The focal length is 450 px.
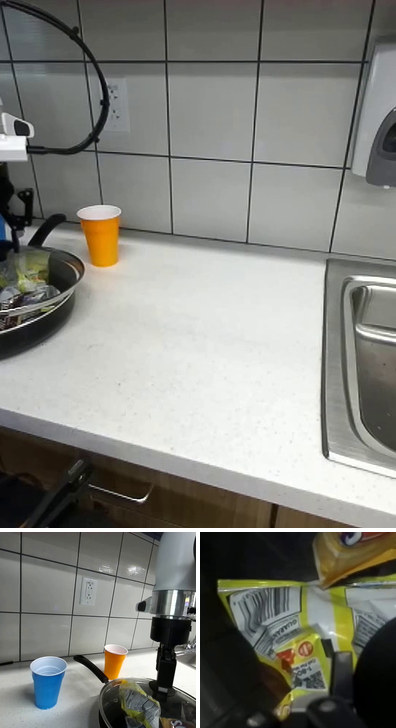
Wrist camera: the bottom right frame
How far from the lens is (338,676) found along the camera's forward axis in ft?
0.476

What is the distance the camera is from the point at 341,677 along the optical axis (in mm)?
144

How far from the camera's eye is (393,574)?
0.257 m

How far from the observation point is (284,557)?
0.274 meters

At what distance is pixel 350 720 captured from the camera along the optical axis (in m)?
0.113

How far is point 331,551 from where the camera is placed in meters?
0.258

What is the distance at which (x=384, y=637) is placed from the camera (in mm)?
149

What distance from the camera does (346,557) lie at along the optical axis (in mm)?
257
